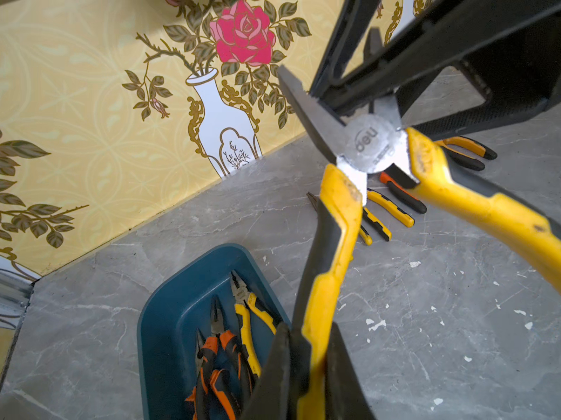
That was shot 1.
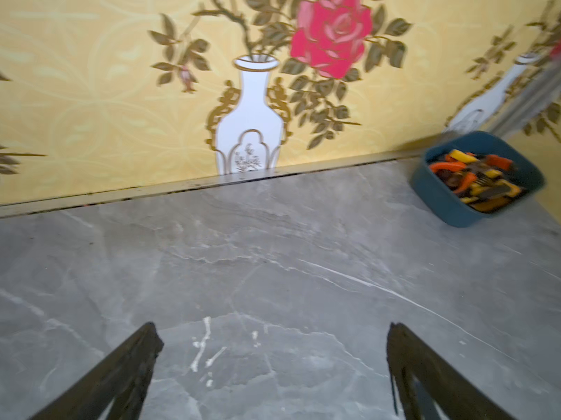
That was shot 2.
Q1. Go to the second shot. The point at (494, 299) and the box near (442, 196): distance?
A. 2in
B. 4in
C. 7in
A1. C.

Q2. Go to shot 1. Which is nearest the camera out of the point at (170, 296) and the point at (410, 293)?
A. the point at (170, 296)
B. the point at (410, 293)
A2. B.

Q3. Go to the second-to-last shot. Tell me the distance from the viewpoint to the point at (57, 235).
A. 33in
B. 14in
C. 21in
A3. C.

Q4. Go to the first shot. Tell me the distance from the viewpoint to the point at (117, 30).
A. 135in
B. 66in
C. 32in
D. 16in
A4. D.

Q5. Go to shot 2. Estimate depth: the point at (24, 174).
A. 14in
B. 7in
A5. A.

